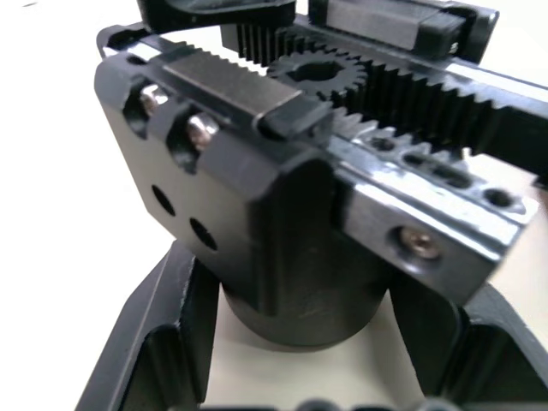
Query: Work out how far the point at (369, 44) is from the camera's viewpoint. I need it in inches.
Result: 2.4 in.
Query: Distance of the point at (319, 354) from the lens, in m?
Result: 0.085 m.
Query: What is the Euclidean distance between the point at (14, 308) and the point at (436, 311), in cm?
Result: 11.3 cm.
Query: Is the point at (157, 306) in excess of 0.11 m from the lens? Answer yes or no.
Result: No.
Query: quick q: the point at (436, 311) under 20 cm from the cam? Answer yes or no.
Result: Yes.
